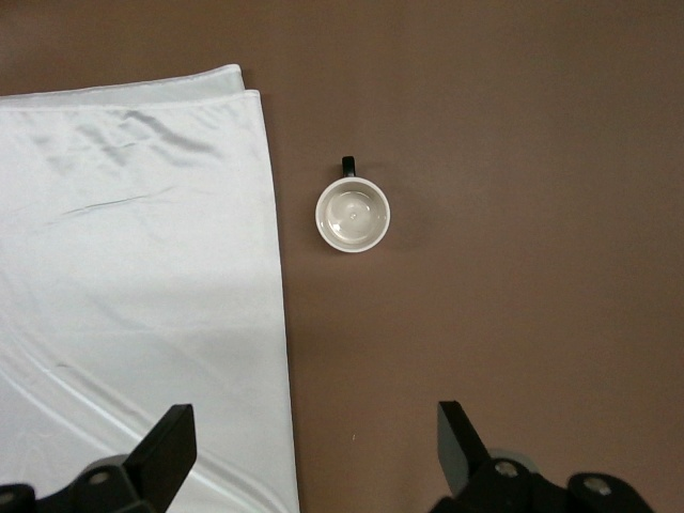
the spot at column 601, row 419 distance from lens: 61.8 centimetres
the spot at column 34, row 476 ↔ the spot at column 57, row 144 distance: 52.7 centimetres
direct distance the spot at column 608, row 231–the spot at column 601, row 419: 28.4 centimetres
